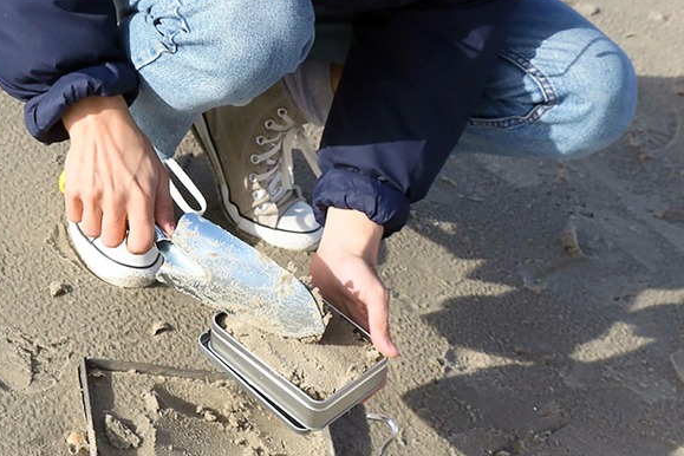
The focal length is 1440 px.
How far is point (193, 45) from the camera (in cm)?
117.9
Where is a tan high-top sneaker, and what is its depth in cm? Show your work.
Pixel: (261, 168)
Edges: (241, 106), (288, 248)
Span in the image = √((288 - 241)² + (248 - 106)²) = 150 px
Real span ≈ 14.8 cm
Depth = focal length · real span / span in the image = 1440 · 14.8 / 150 = 142.1 cm
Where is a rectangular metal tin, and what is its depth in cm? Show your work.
Pixel: (287, 389)
Edges: (207, 351), (363, 401)
Span in the image = √((363 - 207)² + (401 - 351)²) = 164 px
Real span ≈ 12.9 cm
Depth = focal length · real span / span in the image = 1440 · 12.9 / 164 = 113.3 cm
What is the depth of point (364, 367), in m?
1.14
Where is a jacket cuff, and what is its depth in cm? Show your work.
Pixel: (75, 92)
Edges: (25, 125), (134, 67)
Span in the image = √((134 - 25)² + (125 - 67)²) = 123 px
Real span ≈ 9.5 cm
Depth = focal length · real span / span in the image = 1440 · 9.5 / 123 = 111.2 cm
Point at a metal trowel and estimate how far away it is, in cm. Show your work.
Pixel: (236, 279)
Edges: (156, 230), (324, 329)
Span in the image = √((324 - 156)² + (329 - 230)²) = 195 px
Real span ≈ 15.5 cm
Depth = focal length · real span / span in the image = 1440 · 15.5 / 195 = 114.5 cm
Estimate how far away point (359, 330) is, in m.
1.17
